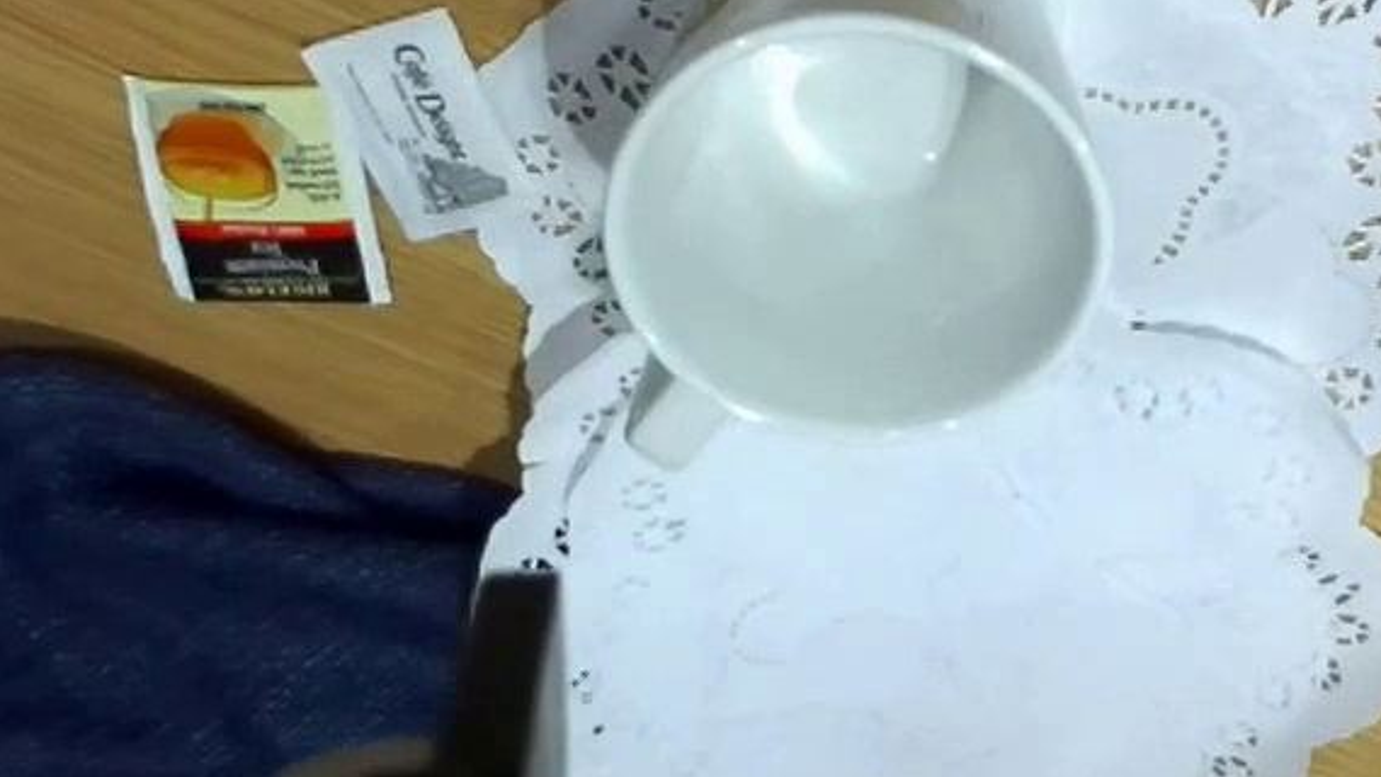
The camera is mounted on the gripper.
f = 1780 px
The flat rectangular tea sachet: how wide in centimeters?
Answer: 5.6 cm.
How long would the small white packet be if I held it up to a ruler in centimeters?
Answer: 5.5 cm.
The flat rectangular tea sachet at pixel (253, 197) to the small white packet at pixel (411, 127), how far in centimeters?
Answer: 4.9 cm.
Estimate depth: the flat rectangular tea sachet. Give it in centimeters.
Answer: 44.6 cm.
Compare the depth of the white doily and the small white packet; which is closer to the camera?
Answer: The small white packet.
